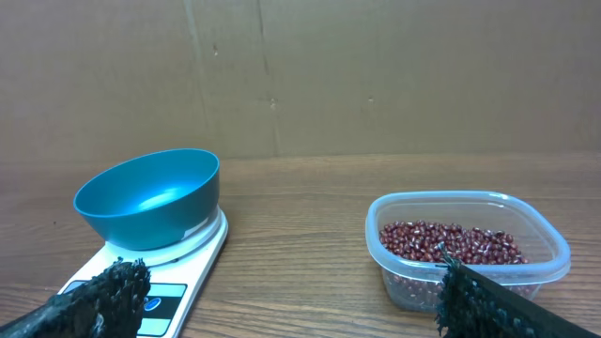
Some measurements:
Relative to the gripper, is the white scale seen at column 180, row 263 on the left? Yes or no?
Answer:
Yes.
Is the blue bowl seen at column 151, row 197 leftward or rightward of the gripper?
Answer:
left
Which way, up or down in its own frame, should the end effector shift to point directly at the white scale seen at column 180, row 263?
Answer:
down
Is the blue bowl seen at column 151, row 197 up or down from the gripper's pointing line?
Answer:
down
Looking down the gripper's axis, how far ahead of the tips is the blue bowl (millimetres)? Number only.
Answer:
306
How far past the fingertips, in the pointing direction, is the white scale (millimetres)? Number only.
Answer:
194
